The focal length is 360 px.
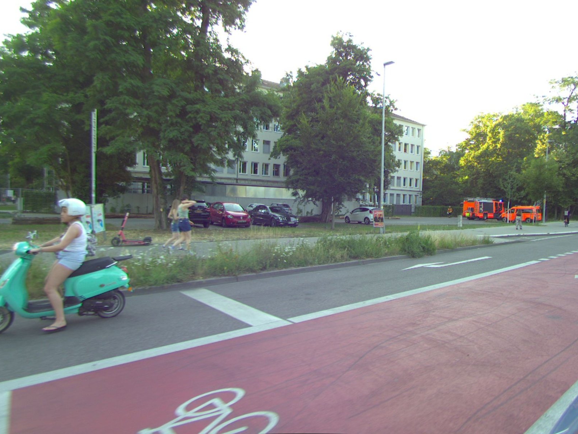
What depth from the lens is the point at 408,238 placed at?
41.6 feet

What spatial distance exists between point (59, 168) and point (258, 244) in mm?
14516

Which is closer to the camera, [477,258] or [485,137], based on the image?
[477,258]

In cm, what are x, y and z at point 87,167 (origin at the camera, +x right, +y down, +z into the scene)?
(-1004, -237, 1845)

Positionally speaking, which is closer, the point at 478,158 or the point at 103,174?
the point at 103,174

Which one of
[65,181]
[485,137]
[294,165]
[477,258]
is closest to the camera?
[477,258]

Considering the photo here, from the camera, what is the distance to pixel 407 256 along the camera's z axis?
1187 cm

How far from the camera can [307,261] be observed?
9600mm

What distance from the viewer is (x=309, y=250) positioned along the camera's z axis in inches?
399

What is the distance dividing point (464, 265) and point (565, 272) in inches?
91.9

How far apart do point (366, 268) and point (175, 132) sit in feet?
31.0

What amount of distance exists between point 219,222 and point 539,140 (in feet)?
178

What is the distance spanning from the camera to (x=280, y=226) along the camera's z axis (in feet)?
71.5

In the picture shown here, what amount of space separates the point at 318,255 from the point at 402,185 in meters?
62.2

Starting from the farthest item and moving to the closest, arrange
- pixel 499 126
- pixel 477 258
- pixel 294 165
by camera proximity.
pixel 499 126 > pixel 294 165 > pixel 477 258

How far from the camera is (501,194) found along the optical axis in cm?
6341

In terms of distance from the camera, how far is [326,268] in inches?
372

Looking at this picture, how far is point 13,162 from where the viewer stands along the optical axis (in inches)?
708

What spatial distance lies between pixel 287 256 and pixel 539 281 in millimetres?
5898

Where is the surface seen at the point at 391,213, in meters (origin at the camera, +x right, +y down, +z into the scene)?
(15.59, -0.56, 53.63)

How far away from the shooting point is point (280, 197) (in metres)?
43.3

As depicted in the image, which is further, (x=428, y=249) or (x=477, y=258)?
(x=428, y=249)

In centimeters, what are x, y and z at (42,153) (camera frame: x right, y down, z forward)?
(-1030, -255, 1552)
